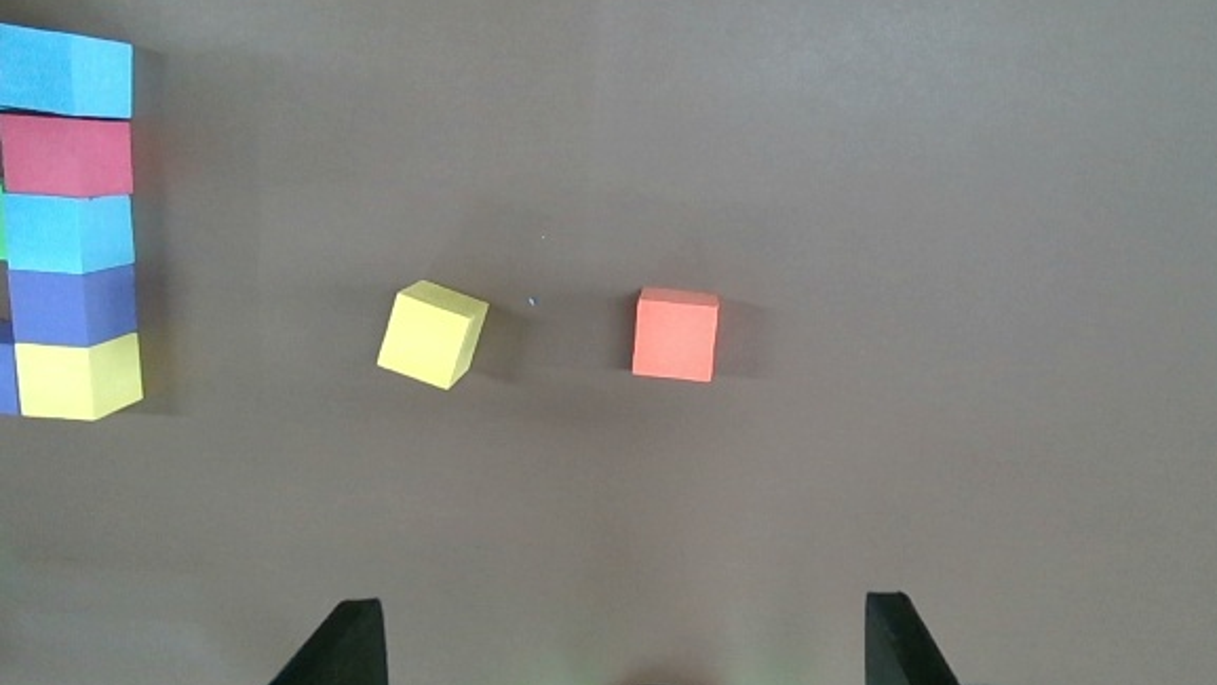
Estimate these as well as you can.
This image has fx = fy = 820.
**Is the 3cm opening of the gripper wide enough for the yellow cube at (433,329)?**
No.

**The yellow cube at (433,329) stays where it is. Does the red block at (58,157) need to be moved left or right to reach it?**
Right.

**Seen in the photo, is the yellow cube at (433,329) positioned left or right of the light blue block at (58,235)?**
Right.

